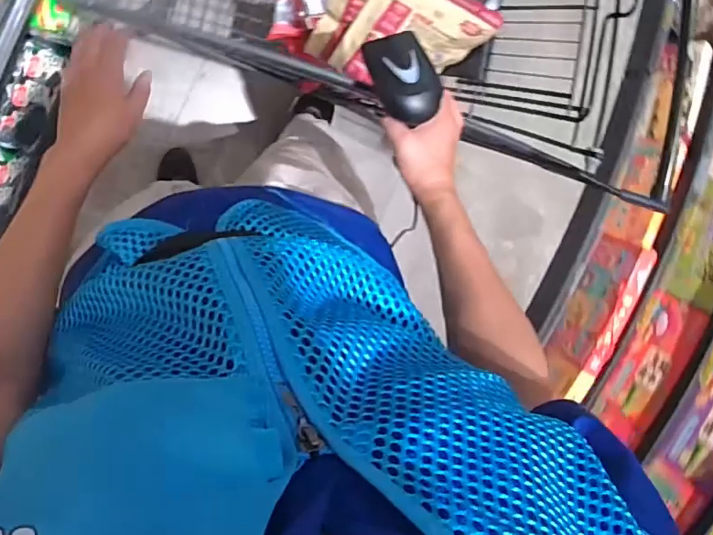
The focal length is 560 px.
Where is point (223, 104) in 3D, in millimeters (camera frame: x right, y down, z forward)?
(-317, -392, 1282)

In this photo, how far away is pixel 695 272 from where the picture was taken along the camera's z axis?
3.825 ft

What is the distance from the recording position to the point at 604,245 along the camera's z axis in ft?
4.657

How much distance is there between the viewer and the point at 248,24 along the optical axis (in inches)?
49.02

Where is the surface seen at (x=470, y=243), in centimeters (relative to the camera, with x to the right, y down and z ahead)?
(11.3, -2.0, 54.6)

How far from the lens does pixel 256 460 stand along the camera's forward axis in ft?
0.712

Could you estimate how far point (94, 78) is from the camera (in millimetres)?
465

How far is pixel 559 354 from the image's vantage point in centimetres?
142.3

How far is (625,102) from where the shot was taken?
1.492 m

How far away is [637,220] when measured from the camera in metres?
1.338

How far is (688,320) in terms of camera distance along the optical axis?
1151 mm
